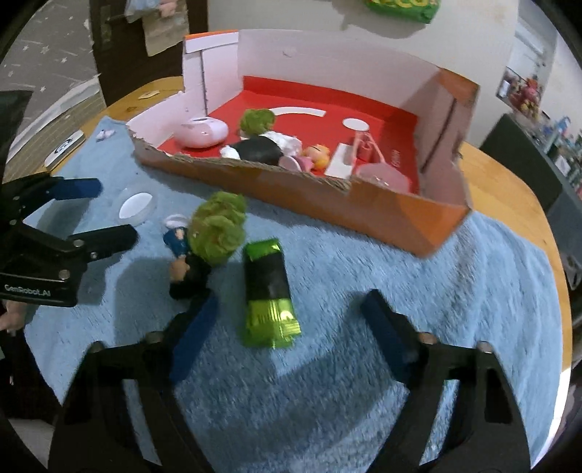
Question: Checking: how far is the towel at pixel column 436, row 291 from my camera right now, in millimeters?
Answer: 123 mm.

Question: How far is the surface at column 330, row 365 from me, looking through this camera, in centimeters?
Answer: 9.9 cm.

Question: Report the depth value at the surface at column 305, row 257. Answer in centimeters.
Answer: 13.7 cm.

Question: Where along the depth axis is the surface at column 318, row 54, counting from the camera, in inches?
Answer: 8.7 in.

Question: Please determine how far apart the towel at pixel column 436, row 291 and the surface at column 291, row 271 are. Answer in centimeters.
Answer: 9.9 cm.

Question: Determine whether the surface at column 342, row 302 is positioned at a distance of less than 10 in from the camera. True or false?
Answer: True.

